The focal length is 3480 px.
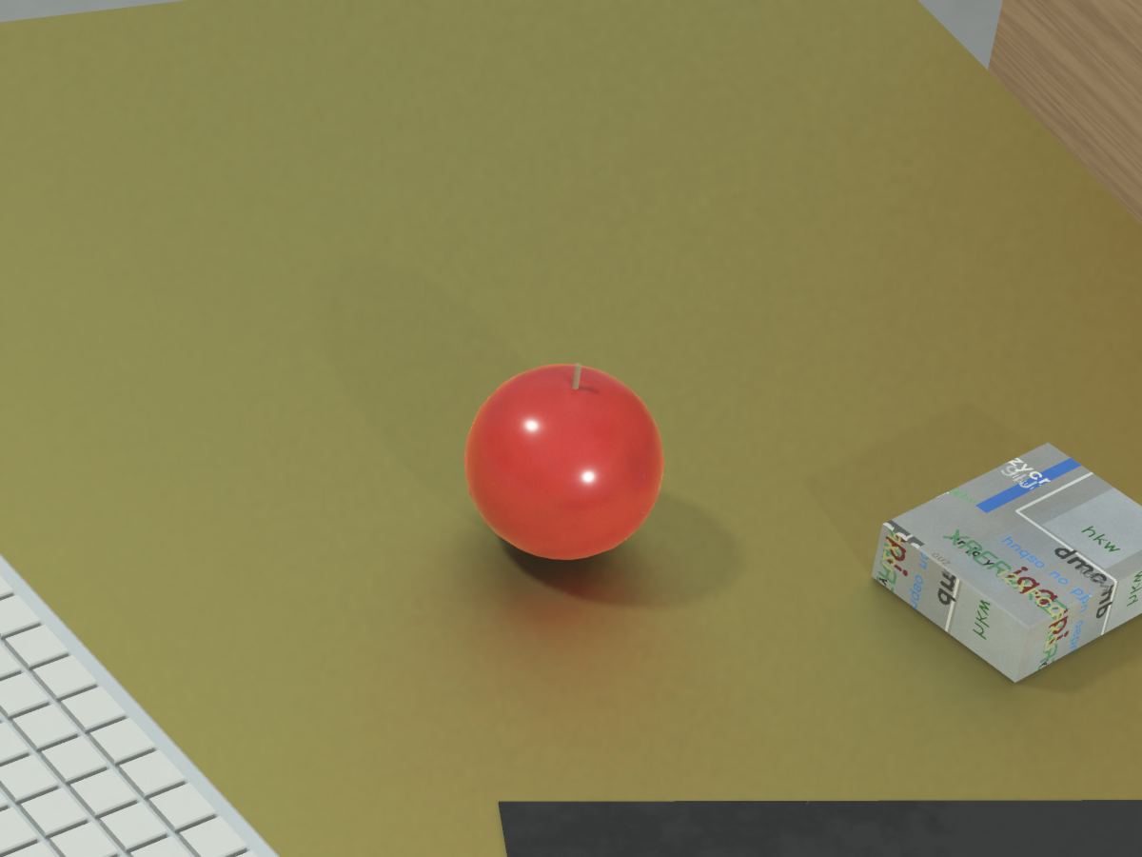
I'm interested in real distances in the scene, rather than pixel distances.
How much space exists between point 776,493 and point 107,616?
27.5 cm

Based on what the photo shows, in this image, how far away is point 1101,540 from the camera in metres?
1.324

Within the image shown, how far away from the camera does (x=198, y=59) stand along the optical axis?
1.584 m

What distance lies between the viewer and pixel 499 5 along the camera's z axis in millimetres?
1658

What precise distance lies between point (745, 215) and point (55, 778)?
0.490 meters

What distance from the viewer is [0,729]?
117.9cm

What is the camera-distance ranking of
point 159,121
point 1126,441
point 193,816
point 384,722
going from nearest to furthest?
point 193,816 → point 384,722 → point 1126,441 → point 159,121

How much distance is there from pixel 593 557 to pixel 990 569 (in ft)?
0.492

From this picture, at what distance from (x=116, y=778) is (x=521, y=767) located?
0.145m

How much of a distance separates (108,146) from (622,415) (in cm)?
33.9

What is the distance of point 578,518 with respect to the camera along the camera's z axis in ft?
4.200

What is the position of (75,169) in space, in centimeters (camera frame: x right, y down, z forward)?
(-21.3, -11.1, 149.8)

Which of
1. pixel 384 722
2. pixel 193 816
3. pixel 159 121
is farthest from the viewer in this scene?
pixel 159 121

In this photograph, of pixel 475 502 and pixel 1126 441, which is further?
pixel 1126 441

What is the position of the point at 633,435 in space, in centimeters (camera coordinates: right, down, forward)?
(2.3, 0.3, 128.6)

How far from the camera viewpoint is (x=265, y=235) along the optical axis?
147.4 cm

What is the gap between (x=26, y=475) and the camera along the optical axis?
52.02 inches

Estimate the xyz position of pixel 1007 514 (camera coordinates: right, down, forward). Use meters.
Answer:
(0.167, 0.033, 1.330)

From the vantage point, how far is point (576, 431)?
1277mm

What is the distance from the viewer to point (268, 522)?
1.316 meters

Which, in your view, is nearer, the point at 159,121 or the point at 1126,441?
the point at 1126,441

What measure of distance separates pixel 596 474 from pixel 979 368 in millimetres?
246

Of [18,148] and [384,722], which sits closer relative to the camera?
[384,722]
